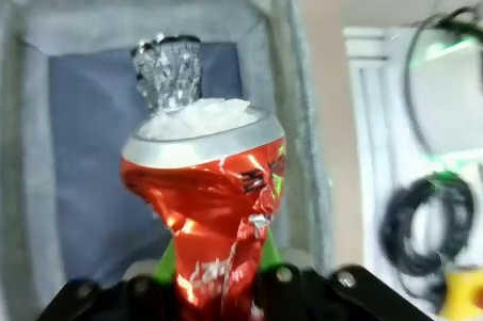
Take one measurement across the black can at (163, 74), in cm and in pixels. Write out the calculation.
Real size ≈ 4.8 cm
Edges: (137, 74), (201, 74)
Size in pixels = 201 − 137 = 64 px
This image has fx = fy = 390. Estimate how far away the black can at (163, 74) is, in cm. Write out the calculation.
Distance from the camera = focal length × real size ÷ size in pixels = 390 × 4.8 ÷ 64 = 29.2 cm
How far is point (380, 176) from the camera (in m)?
0.482
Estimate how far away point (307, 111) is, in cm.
25.4
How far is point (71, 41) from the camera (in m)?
0.307
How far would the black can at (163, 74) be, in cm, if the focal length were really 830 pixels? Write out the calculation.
Distance from the camera = focal length × real size ÷ size in pixels = 830 × 4.8 ÷ 64 = 62.2 cm
